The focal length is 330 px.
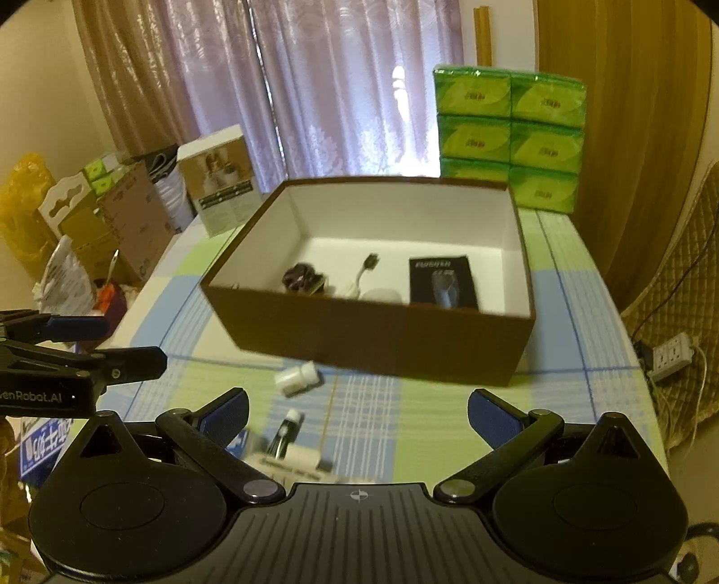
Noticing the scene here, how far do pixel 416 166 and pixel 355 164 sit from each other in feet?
0.957

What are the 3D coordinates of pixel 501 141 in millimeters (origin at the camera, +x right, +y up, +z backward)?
(246, 291, -488)

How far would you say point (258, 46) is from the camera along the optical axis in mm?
1047

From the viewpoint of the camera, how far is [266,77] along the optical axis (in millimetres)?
1157

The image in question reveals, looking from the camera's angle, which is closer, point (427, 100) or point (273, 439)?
point (273, 439)

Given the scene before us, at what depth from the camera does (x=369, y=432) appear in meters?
0.333

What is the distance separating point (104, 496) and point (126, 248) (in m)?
1.317

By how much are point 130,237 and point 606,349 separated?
4.709 ft

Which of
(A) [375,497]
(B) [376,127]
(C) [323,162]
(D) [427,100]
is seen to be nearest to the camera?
(A) [375,497]

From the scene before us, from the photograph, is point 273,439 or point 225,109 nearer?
point 273,439

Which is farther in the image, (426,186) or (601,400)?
(426,186)

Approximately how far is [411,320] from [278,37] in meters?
1.424

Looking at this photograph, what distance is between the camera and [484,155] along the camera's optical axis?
51.9 centimetres

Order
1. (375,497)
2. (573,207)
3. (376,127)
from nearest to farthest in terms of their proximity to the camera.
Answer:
(375,497) → (573,207) → (376,127)

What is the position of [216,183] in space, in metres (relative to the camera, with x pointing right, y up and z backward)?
(-0.269, 0.242, -0.564)

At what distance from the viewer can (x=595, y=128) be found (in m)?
0.487

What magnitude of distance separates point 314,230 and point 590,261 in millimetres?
466

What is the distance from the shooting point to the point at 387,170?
148.1 cm

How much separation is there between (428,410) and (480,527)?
30.7cm

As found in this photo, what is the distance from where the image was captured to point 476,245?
49.4 centimetres

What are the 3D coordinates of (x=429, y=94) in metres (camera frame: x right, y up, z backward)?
(0.293, 0.899, -1.162)

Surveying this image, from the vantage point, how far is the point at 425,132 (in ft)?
4.252

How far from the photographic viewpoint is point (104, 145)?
53.60 inches
